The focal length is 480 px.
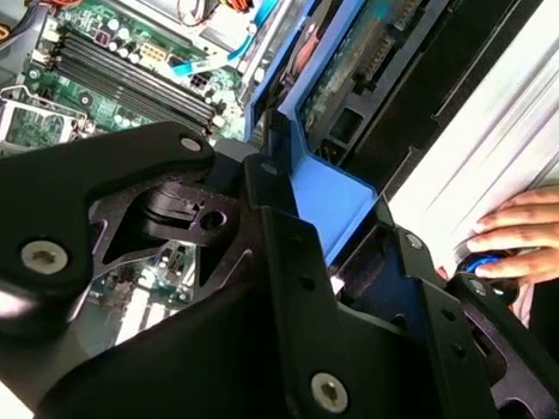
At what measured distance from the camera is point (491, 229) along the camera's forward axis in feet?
1.548

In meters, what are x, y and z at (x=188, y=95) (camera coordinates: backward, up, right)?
(-0.388, 0.094, -0.075)

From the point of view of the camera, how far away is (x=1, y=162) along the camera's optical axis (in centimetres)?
7.8

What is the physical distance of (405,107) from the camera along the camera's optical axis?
12.7cm

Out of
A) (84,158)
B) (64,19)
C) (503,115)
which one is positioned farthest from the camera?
(503,115)

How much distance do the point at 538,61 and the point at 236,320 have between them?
428 mm

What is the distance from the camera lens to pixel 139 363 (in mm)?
65

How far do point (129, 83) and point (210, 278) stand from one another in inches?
12.47

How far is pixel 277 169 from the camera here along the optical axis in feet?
0.392

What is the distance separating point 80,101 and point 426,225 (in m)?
0.349

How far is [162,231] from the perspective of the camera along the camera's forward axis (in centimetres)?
10.7

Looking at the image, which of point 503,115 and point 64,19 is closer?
point 64,19

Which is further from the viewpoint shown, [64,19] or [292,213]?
[64,19]

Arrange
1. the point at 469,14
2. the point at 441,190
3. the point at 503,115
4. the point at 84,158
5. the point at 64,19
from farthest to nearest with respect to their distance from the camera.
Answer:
the point at 441,190
the point at 503,115
the point at 64,19
the point at 469,14
the point at 84,158

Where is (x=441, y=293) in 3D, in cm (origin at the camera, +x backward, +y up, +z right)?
(-10.2, -1.8, 3.5)

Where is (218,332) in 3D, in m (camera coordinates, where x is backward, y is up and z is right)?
(-0.076, -0.019, -0.010)

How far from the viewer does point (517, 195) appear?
46.2cm

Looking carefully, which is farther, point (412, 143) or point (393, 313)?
point (412, 143)

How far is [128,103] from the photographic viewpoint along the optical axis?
0.389 m

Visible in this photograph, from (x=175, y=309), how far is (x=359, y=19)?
0.414 meters

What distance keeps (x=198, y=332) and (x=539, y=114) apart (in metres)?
0.450

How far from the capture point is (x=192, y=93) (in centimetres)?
38.9

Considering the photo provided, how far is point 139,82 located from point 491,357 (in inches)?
13.58
